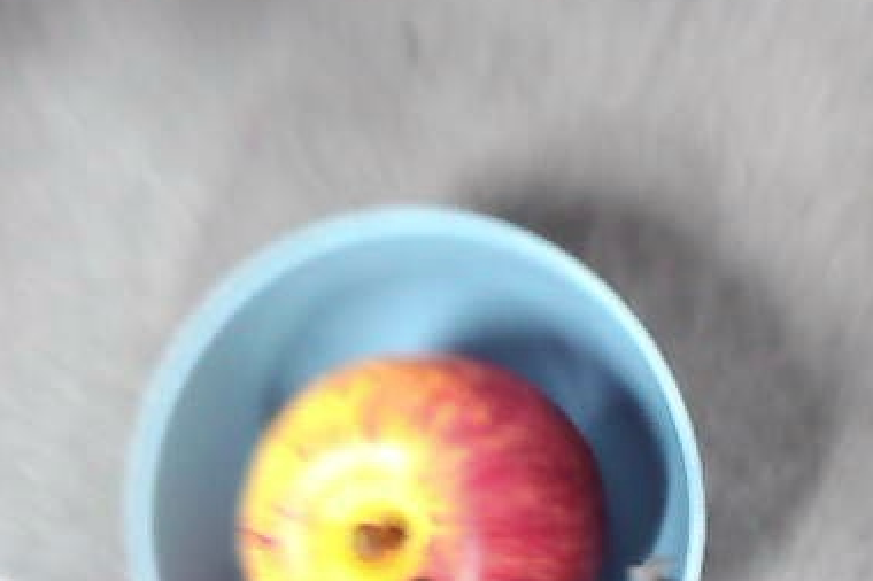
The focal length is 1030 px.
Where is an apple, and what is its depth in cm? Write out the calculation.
Pixel: (433, 469)
Opposite edges: (248, 470), (595, 576)
Apparent size = √((595 − 248)² + (576 − 470)²) = 363 px
Physical size ≈ 7.2 cm
Distance = focal length × physical size ÷ apparent size = 1030 × 7.2 ÷ 363 = 20.4 cm
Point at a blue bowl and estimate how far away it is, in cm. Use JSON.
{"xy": [373, 281], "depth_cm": 23.0}
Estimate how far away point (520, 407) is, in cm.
20.3
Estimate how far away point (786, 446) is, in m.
0.238
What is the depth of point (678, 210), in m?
0.246
